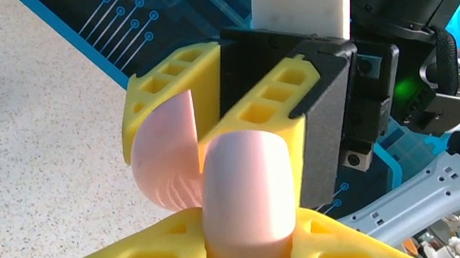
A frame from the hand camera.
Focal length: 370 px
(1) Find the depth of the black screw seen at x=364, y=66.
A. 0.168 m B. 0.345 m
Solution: A.
